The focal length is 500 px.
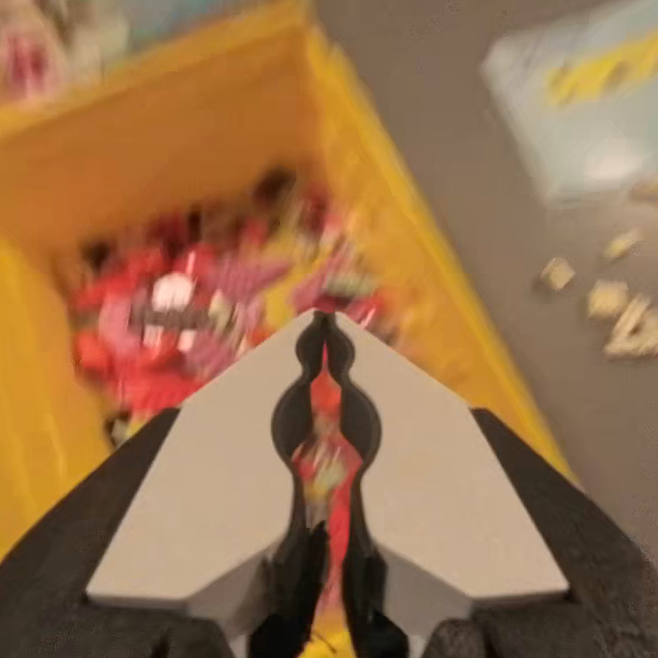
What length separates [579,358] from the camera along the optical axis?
29.0 centimetres

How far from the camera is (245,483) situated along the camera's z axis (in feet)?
0.26

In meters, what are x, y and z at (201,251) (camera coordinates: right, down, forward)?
(-0.081, -0.044, 0.323)

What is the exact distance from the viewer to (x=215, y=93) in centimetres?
27.5

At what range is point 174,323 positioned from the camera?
301 mm

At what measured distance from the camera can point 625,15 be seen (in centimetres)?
35.9

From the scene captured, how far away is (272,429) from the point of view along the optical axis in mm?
90

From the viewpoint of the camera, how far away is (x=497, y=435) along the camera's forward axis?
0.09 m

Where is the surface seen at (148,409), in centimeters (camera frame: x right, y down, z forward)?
(-10.4, 5.0, 28.5)

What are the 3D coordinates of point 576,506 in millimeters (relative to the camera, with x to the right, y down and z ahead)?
(38, 28, 75)

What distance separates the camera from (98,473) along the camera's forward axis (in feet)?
0.26

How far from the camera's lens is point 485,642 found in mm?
56
